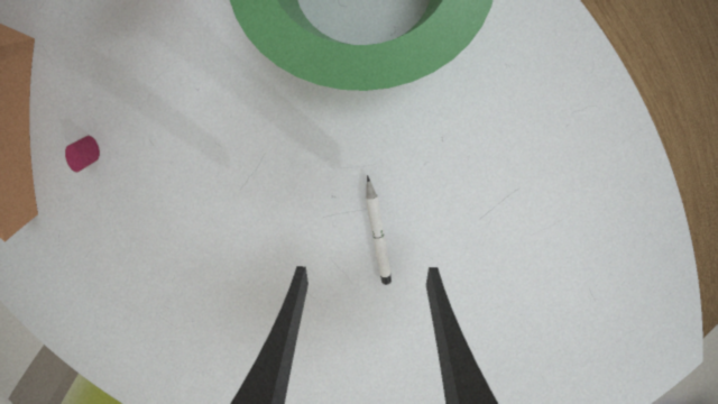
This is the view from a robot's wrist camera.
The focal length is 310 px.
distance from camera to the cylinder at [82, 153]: 0.175 meters
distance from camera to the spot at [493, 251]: 0.221 meters
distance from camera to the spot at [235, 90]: 0.174 meters
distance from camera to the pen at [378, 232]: 0.208 meters
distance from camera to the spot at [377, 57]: 0.119 meters
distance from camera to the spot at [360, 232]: 0.218 meters
